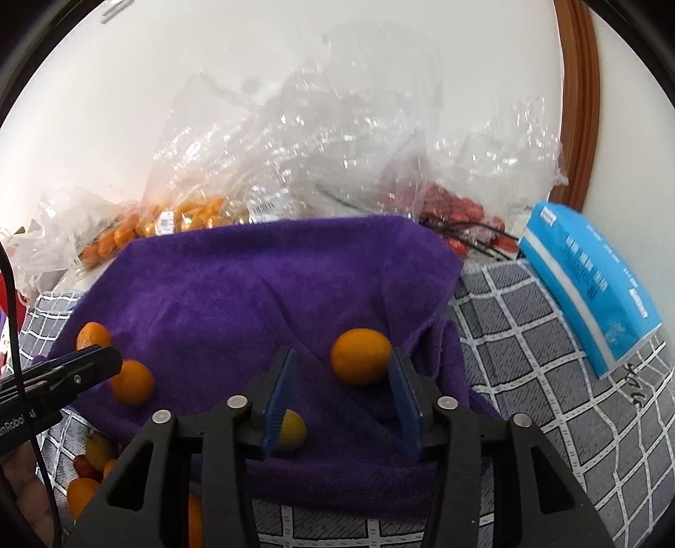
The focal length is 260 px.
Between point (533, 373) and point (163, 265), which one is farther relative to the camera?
point (163, 265)

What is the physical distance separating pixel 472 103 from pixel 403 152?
0.225 meters

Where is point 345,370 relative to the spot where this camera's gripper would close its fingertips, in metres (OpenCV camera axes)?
(0.001, 0.007, 0.001)

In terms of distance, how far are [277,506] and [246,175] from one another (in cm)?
31.3

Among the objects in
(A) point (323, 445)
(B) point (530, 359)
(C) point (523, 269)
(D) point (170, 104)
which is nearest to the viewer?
(A) point (323, 445)

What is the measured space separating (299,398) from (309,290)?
9.3 cm

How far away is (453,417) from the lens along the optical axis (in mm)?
67

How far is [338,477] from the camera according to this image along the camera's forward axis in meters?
0.082

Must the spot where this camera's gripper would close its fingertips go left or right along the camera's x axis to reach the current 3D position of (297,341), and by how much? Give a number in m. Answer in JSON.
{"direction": "left", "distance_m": 0.031}

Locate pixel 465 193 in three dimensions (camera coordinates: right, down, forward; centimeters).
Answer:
(15.0, -11.5, 27.8)

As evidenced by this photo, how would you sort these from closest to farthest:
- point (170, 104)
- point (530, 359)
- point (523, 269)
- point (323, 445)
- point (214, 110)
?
1. point (323, 445)
2. point (530, 359)
3. point (523, 269)
4. point (214, 110)
5. point (170, 104)

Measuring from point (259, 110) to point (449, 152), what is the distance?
25.2cm

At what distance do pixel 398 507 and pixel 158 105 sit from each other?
0.528 metres

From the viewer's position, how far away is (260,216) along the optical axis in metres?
0.261

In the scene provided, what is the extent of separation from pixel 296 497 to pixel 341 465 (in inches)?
1.03

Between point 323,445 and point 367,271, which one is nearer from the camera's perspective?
point 323,445

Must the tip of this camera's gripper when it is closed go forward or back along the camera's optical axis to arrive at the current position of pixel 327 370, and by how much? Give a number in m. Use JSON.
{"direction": "forward", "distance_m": 0.022}

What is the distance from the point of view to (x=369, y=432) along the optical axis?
0.118 metres

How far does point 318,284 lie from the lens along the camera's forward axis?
0.212 meters

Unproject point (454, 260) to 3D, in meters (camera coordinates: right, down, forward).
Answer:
(0.088, -0.021, 0.192)

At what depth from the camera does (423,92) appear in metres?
0.148

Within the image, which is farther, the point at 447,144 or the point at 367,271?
the point at 447,144

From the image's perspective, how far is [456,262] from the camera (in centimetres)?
19.1

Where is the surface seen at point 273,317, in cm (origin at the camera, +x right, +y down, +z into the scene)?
(-5.1, 2.2, 18.5)

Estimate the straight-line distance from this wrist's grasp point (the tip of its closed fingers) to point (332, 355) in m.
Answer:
0.010

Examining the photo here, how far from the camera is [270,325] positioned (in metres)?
0.181

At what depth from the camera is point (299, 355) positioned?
16.0 cm
